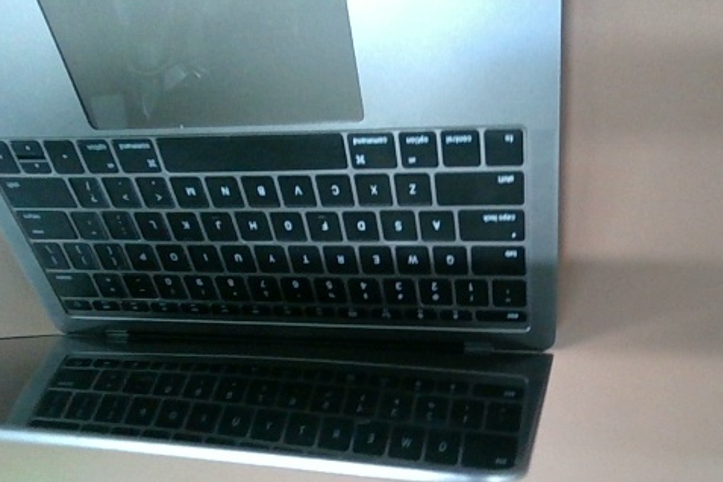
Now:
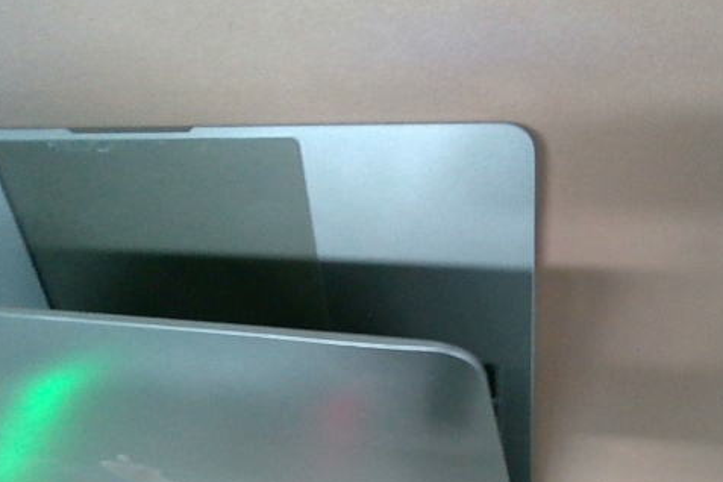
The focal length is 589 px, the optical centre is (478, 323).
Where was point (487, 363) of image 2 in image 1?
[515, 126]
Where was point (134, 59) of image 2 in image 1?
out of view
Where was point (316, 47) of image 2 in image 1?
out of view
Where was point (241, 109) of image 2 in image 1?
out of view
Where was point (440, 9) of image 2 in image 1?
out of view
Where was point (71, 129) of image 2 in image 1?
out of view
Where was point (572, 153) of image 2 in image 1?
out of view
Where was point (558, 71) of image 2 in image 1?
out of view
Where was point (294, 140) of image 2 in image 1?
out of view
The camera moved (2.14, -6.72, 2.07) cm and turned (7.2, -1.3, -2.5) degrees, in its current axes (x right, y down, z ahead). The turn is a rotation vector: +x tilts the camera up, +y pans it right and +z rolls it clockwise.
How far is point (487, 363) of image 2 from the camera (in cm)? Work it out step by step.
Same point in image 1: (515, 126)
Lens distortion: small
Corrected for the turn = (515, 126) rotated by (-7.2, 1.3, 2.5) degrees = (534, 207)
Disparity in y = 207 - 363 = -156 px
Pixels from centre = 207 - 323 = -116 px
Depth = (focal length · move down - pixels from centre · move ahead) / disparity = (589 · (-6.72) - (-116) · 2.07) / (-156) = (-3958.08 - (-240.12)) / (-156) = -3717.96 / (-156) = 23.8 cm
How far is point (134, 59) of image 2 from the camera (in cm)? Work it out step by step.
Same point in image 1: out of view, so can't triangulate
Depth by eye ≈ 21.5 cm
